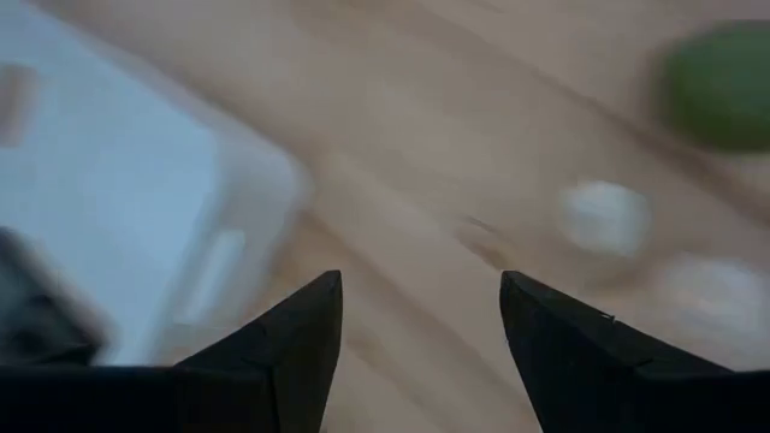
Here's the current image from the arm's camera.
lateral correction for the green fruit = Right.
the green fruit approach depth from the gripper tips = 2.2 in.
